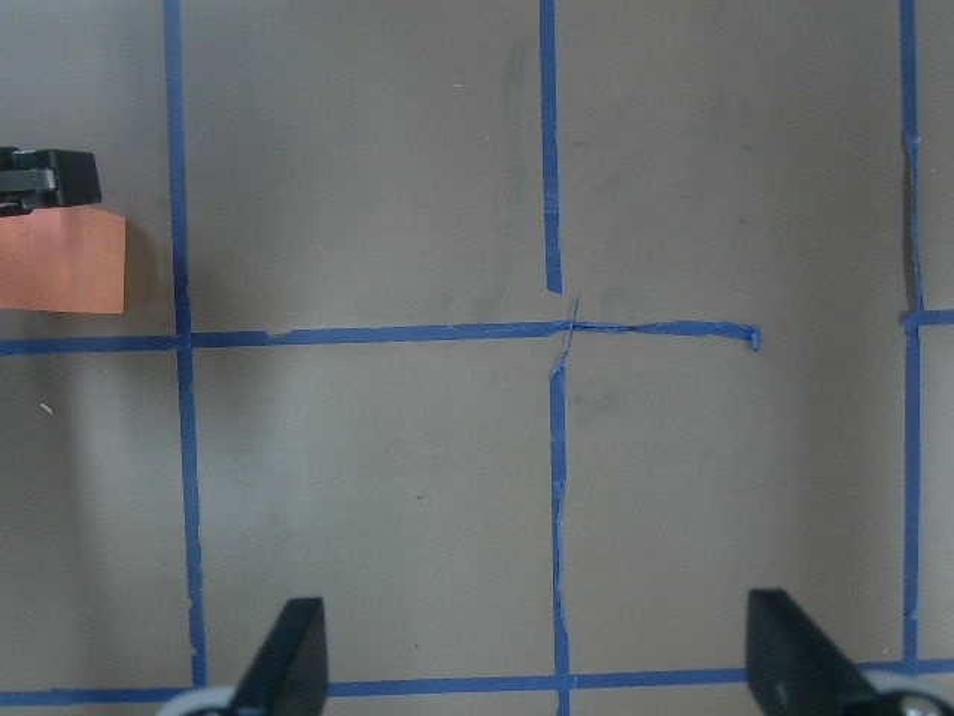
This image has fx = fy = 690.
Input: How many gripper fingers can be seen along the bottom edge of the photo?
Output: There are two gripper fingers.
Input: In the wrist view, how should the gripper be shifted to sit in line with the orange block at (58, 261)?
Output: Just 25.3cm left and 8.9cm up.
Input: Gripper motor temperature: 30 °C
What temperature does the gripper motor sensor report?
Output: 30 °C
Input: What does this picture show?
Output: A flat, dull grey-brown surface is marked with a grid of blue tape, with an orange object and a black device at the left and dark gripper fingers at the bottom edge.
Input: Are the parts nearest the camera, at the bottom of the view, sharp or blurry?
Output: Blurry
